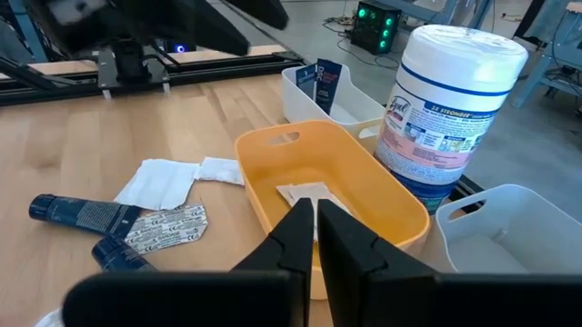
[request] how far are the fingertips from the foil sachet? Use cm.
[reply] 27.7 cm
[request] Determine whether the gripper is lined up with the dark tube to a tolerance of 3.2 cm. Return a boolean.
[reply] false
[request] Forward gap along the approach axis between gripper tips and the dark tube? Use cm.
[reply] 42.6 cm
